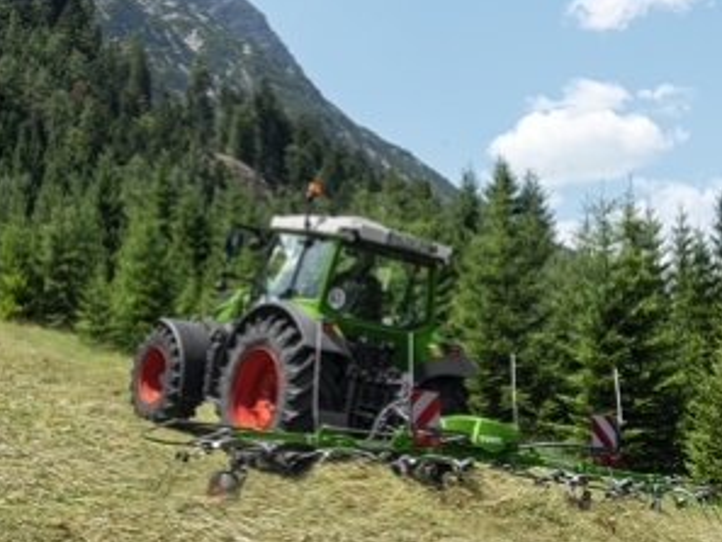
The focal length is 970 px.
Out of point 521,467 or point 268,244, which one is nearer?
point 521,467

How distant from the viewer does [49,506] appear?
6.42 metres

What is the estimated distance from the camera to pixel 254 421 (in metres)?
9.98

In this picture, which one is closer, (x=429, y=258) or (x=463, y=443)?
(x=463, y=443)

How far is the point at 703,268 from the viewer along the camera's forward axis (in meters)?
33.4

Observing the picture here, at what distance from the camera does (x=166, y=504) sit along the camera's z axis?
6789 millimetres

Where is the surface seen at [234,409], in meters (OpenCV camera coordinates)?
(-1.32, 1.44, 10.09)

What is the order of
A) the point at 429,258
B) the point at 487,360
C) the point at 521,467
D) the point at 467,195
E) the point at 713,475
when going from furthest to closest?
the point at 467,195
the point at 487,360
the point at 713,475
the point at 429,258
the point at 521,467

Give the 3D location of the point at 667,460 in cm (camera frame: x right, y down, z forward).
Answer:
(552, 343, 1811)

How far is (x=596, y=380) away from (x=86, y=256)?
72.4 ft

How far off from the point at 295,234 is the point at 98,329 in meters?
21.0

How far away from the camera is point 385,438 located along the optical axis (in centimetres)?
894

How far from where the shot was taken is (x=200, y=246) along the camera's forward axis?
1589 inches

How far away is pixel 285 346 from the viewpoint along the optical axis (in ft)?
30.7

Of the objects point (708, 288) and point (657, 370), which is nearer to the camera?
point (657, 370)

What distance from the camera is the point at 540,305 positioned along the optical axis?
72.5 ft

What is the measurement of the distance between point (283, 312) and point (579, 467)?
3.15 m

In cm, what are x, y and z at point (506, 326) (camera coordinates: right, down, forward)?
(316, 121, 2145)

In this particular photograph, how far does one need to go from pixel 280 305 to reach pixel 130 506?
3.41 m

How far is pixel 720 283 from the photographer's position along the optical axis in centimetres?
3468

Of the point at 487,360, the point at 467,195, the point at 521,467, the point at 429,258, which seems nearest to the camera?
the point at 521,467

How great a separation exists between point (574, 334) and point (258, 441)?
41.0ft

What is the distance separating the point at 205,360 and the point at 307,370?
8.13 feet
